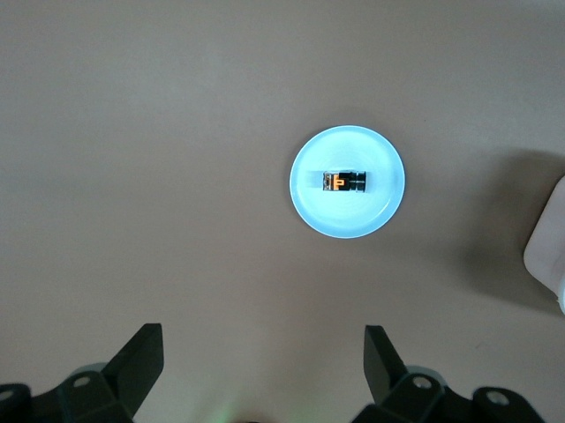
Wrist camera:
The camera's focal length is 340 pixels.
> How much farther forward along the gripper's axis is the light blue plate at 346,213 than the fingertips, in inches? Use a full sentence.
The axial distance from the jaws to the light blue plate at 346,213 is 16.6in.
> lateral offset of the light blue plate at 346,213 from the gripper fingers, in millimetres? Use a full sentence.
The left/right displacement of the light blue plate at 346,213 relative to the tool tip is 114mm right.
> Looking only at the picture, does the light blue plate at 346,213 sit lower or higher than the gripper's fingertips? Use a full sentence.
In the picture, the light blue plate at 346,213 appears higher than the gripper's fingertips.
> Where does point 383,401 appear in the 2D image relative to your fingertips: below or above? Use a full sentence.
In the 2D image, point 383,401 is below the fingertips.
